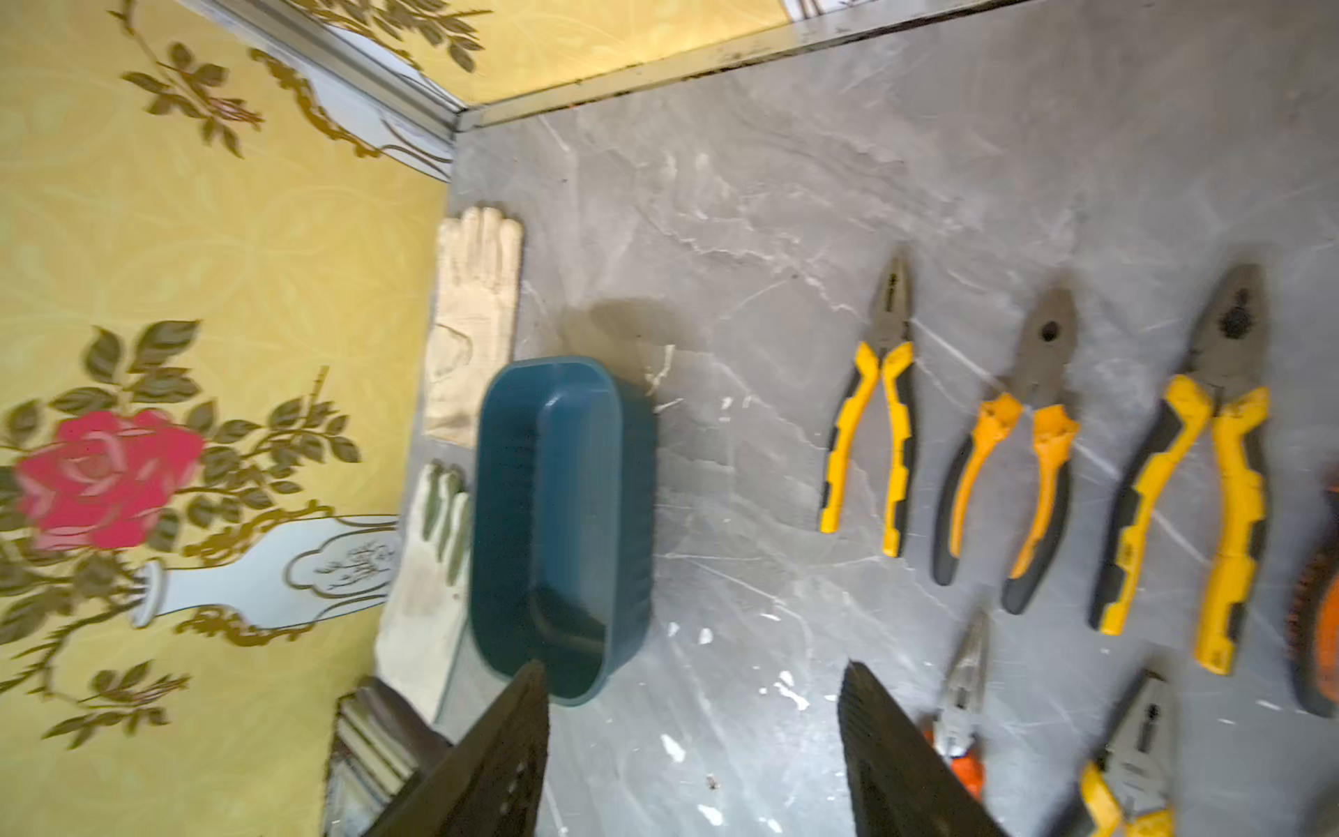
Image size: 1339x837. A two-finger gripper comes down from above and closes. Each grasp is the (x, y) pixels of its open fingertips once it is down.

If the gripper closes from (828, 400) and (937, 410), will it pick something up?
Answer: Yes

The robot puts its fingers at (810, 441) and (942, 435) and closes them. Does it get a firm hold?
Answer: Yes

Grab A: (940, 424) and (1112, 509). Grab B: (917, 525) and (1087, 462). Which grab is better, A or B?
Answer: B

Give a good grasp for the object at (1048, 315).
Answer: [[941, 432], [1099, 462]]

